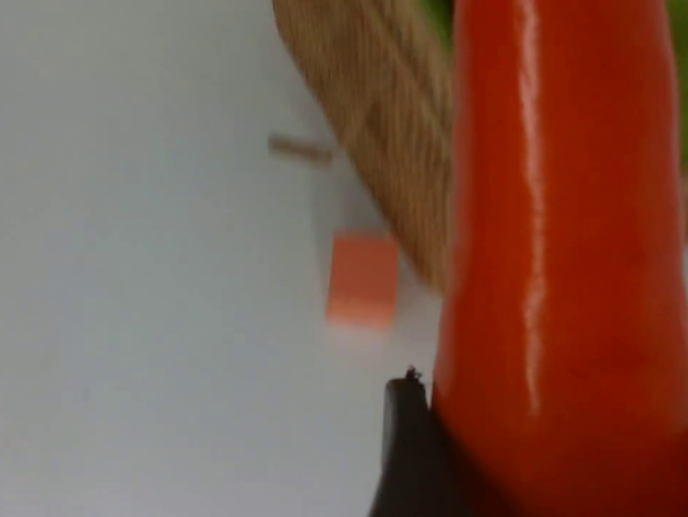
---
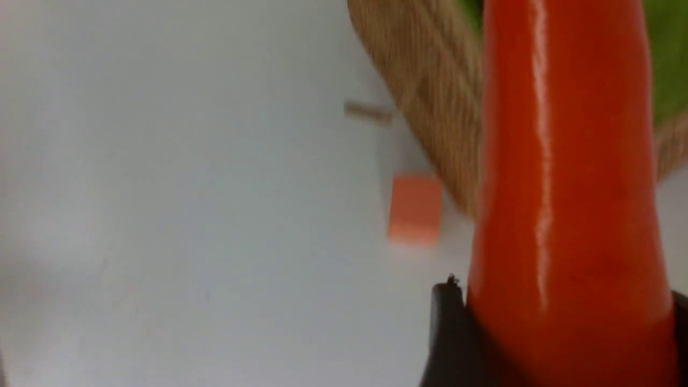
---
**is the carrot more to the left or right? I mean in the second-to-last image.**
Right.

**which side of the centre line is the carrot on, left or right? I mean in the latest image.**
Right.

